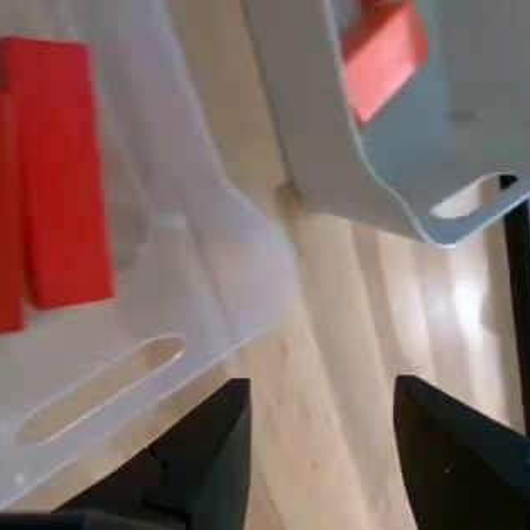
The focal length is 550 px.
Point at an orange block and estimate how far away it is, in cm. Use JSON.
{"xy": [385, 43], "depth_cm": 25.0}
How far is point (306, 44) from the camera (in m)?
0.21
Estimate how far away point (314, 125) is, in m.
0.23
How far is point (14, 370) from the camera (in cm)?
20.9
